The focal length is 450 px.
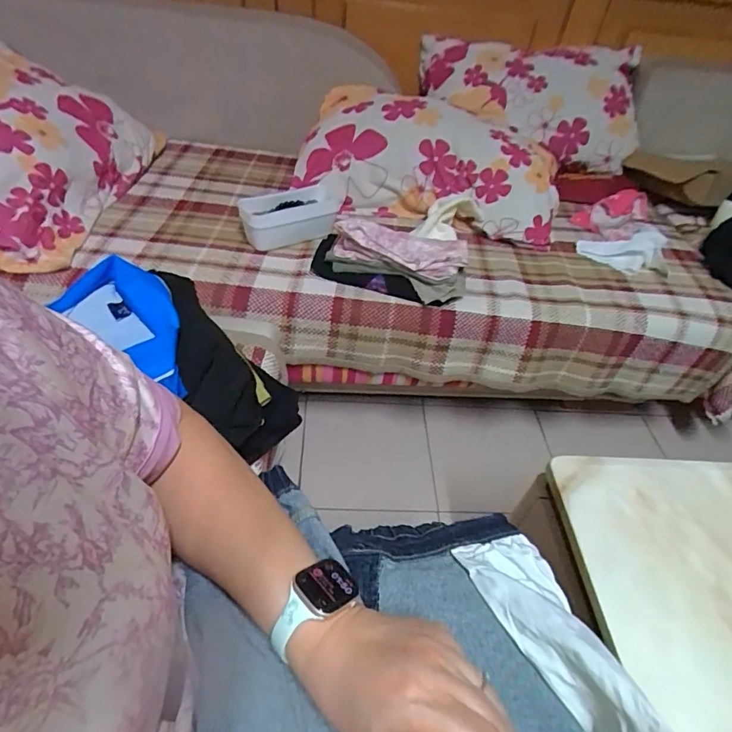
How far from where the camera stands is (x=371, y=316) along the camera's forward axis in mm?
884

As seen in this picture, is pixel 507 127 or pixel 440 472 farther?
pixel 507 127

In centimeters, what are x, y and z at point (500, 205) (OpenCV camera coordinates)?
(32.1, -38.5, 108.5)

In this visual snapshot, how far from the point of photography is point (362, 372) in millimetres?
943

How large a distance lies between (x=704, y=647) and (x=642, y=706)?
0.653ft

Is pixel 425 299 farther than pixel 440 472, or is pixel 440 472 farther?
pixel 440 472

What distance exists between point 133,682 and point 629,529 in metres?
0.490

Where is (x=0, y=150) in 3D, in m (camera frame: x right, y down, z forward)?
(-0.683, -0.404, 0.849)

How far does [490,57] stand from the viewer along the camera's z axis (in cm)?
124.1

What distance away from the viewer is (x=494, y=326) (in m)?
0.897

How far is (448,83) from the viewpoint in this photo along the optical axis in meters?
1.337

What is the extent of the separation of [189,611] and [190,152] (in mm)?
1320

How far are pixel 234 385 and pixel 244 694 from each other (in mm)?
338

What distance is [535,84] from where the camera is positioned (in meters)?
1.267

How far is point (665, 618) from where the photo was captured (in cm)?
43.6

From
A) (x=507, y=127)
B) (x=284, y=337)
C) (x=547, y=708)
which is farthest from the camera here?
(x=507, y=127)

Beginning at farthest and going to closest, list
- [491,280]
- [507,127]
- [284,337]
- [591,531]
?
[507,127] > [491,280] > [284,337] > [591,531]

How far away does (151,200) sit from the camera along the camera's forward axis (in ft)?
3.608

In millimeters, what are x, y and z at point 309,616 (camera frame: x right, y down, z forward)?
(-37, 165, 299)

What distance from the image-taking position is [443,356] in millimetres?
911

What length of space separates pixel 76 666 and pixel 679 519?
584mm

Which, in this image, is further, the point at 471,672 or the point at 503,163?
the point at 503,163

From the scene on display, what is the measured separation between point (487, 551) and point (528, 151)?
103.1 cm
